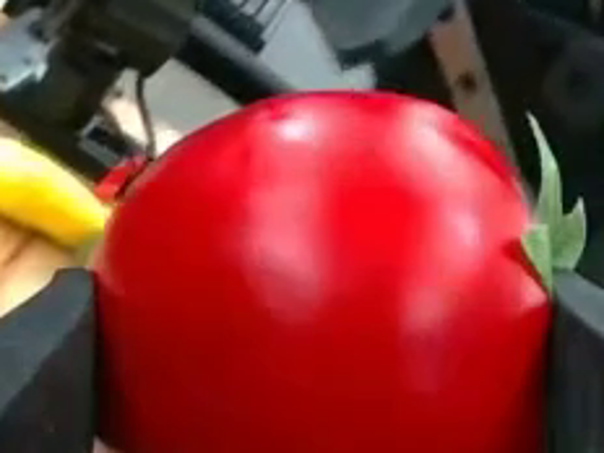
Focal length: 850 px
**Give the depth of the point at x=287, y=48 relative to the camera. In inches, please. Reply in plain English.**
In this image, the depth of the point at x=287, y=48 is roughly 42.0 inches.

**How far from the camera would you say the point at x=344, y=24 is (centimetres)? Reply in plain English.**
Relative to the camera, the point at x=344, y=24 sits at a depth of 16.0 centimetres.

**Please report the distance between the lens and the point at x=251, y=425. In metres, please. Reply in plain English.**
The camera is separated from the point at x=251, y=425 by 0.090 metres.

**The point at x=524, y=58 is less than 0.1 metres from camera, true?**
No

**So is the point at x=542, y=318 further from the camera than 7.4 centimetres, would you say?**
Yes

